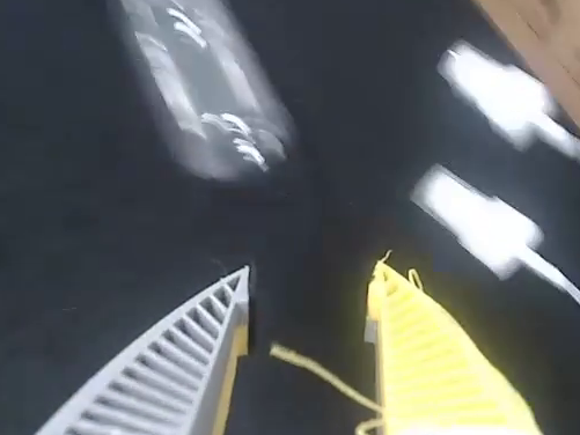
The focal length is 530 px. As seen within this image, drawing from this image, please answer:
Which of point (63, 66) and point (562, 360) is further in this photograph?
point (63, 66)

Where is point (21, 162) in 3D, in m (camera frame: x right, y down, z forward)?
(-0.114, -0.023, 0.229)

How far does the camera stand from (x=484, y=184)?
219 millimetres

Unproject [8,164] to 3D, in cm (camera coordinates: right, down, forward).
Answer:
(-11.9, -2.2, 22.8)

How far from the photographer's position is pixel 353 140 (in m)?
0.230

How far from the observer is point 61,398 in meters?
0.190

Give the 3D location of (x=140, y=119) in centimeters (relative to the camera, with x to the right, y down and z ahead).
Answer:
(-6.6, -4.4, 23.6)

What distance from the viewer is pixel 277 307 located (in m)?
0.200

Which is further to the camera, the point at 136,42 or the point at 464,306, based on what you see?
the point at 136,42

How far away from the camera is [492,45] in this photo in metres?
0.250

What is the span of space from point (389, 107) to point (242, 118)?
0.067 m

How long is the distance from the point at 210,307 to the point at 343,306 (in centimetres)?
8.9

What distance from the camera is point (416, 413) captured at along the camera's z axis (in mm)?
88

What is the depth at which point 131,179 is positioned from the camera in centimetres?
22.4

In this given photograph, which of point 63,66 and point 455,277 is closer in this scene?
point 455,277

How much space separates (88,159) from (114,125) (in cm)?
1.9

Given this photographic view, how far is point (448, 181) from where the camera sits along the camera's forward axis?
0.723ft

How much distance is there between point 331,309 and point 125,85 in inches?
5.52

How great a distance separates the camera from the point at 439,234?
8.28 inches

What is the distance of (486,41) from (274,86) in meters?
0.106

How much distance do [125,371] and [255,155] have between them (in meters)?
0.144
